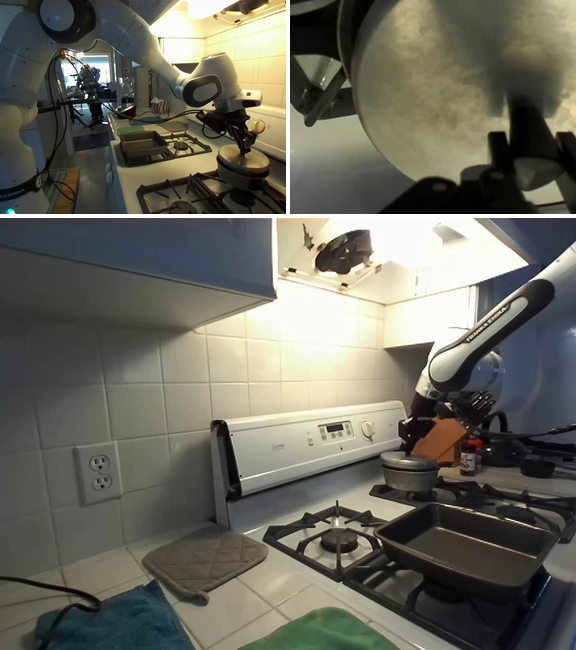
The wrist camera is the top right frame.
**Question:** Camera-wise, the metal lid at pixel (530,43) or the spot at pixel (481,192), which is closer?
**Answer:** spot at pixel (481,192)

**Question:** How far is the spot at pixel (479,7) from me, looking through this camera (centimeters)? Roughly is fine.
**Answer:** 14

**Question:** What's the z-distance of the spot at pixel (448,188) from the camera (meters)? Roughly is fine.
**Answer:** 0.12

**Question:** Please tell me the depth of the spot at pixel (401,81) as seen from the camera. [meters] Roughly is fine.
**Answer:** 0.17

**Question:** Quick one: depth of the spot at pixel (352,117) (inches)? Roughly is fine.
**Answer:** 14

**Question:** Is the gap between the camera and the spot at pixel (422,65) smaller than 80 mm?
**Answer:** no

